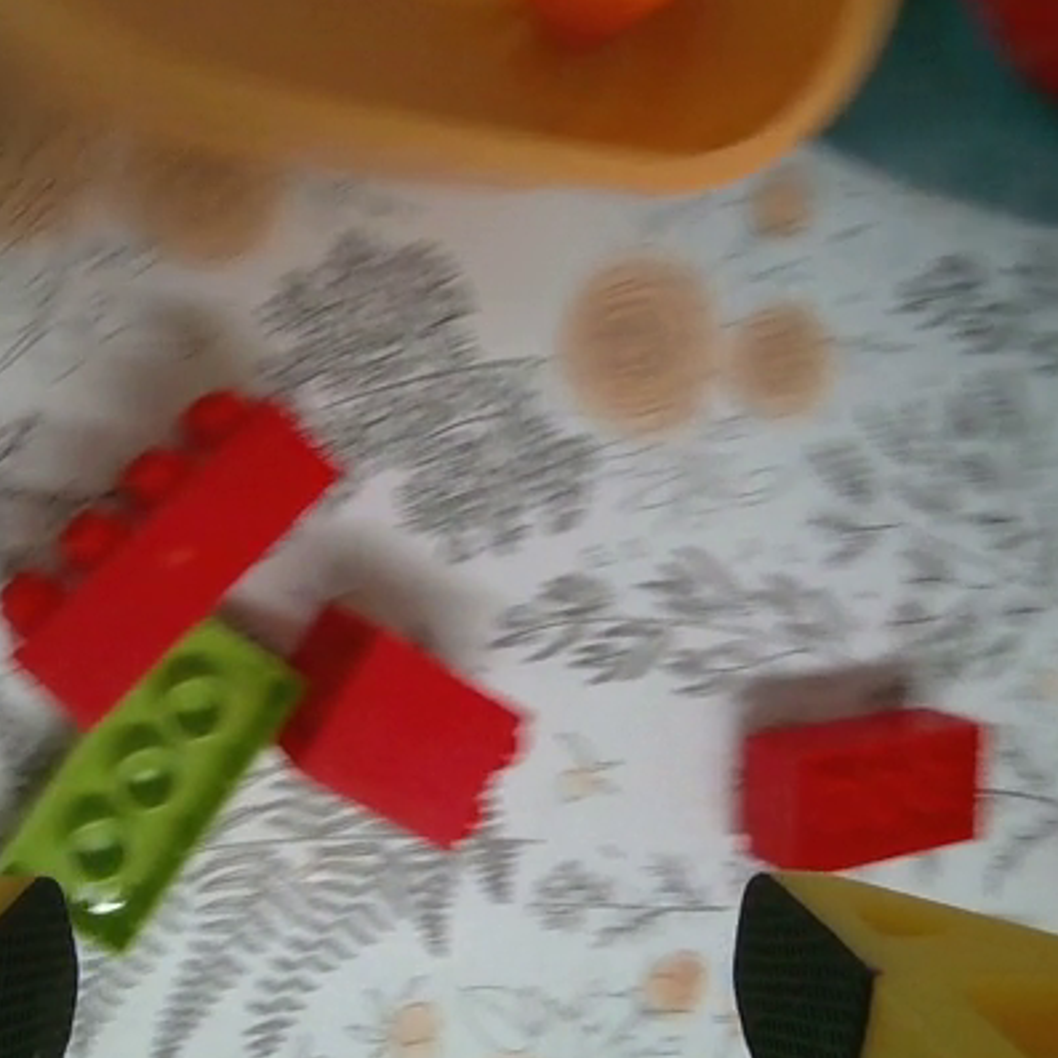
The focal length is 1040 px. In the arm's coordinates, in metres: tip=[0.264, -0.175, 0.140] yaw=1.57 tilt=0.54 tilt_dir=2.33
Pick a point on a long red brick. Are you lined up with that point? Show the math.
Long red brick: pixel (171, 550)
Going straight down, the gripper lands at: (160, 678)
Gap right in the image ≈ -0.002 m
Gap up in the image ≈ 0.027 m
Image right, in the arm's axes = (cos(yaw), sin(yaw)) = (cos(1.57), sin(1.57)) = (0.001, 1.000)
Image up, in the arm's axes = (-sin(yaw), cos(yaw)) = (-1.000, 0.001)
Move = gap right × image right + gap up × image up = -0.002 × (0.001, 1.000) + 0.027 × (-1.000, 0.001) = (-0.027, -0.002) m
Goal = tip + move = (0.264, -0.175) + (-0.027, -0.002) = (0.237, -0.177) m
Distance to move = √((-0.027)² + (-0.002)²) = 0.027 m
Lined up (within 0.02 m)? 0.027 ≥ 0.02, so no
